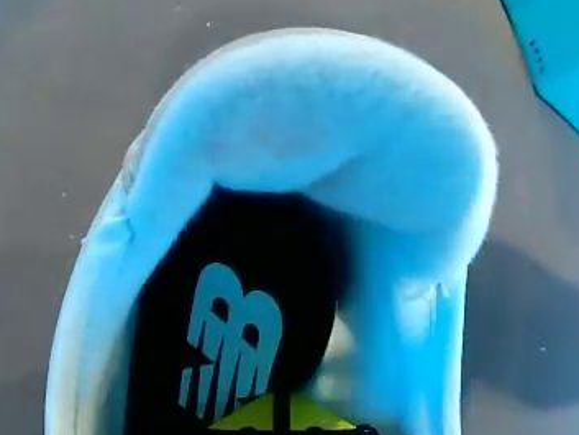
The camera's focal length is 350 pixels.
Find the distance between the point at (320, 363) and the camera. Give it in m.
0.11m.

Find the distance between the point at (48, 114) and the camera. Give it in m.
0.13m.

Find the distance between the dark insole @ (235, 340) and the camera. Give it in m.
0.10m.

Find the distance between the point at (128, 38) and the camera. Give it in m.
0.15m.

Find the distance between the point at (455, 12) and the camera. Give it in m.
0.26m.

